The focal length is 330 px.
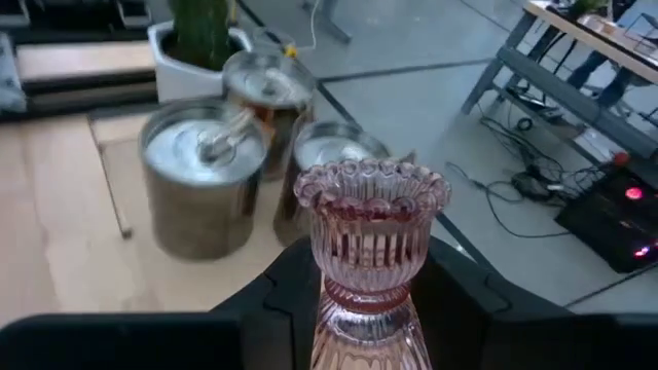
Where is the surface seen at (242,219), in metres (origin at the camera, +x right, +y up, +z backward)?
(-0.062, -0.022, -0.234)

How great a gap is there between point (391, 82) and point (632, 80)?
1.618 meters

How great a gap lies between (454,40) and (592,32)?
1975 millimetres

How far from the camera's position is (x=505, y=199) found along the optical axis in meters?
2.062

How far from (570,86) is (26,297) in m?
2.644

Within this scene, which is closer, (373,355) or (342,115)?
(373,355)

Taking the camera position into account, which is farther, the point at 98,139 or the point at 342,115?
the point at 342,115

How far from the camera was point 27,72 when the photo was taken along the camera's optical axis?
0.519 m

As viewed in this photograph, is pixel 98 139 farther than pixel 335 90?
No

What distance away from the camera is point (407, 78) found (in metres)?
2.833

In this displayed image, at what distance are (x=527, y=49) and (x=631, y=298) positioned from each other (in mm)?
1851

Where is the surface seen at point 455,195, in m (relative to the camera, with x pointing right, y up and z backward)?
(0.741, -0.047, -1.966)

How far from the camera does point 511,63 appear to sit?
2.322 m

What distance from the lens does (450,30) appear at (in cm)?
394.4

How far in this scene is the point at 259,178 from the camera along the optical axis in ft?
0.727

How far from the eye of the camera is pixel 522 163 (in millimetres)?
2403

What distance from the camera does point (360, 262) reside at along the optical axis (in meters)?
0.077

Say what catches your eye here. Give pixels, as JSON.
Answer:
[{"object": "pink glass candle stick holder", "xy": [370, 252]}]
